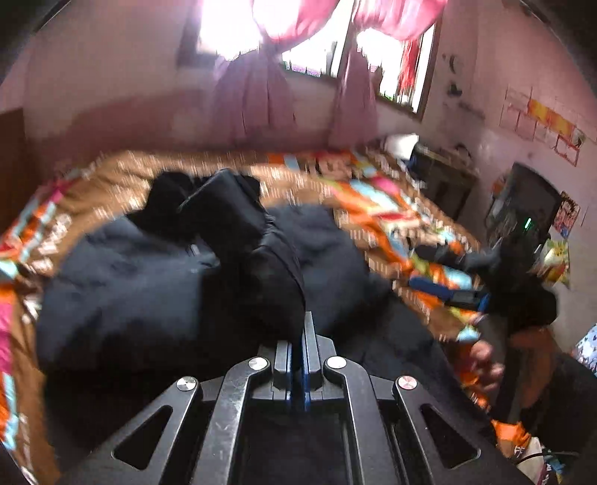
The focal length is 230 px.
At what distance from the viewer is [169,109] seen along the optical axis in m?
0.787

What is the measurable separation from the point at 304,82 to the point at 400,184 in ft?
2.493

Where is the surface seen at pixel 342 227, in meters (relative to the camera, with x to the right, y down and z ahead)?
(0.104, -0.070, 0.489)

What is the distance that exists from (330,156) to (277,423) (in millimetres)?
1217

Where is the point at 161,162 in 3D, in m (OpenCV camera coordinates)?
(-0.502, -0.363, 0.704)

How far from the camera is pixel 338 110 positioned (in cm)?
111.1

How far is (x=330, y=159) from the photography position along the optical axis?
1123mm

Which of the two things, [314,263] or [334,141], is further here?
[334,141]

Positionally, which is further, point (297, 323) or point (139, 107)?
point (139, 107)

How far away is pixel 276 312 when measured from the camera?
0.091 metres

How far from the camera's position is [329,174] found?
101.8 cm

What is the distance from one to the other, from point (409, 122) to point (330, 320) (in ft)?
5.923

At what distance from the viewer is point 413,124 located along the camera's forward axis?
1.405 metres

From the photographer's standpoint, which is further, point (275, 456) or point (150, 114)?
point (150, 114)

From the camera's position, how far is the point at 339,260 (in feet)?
1.132

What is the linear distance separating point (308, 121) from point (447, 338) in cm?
123.4

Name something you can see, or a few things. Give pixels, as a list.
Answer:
- sleeve (262, 262)

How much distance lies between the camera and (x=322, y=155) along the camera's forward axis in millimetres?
1142
